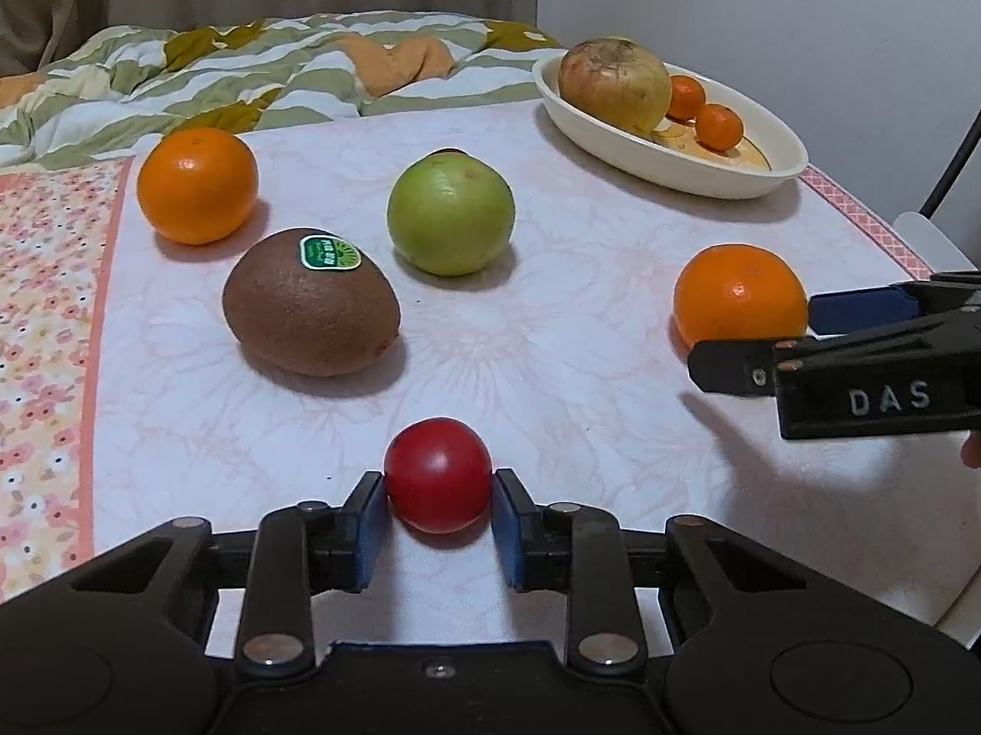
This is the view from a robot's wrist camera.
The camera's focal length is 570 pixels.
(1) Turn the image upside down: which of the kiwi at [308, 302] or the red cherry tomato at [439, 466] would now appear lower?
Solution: the kiwi
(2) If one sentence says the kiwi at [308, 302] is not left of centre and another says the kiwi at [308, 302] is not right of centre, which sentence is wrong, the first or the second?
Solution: the first
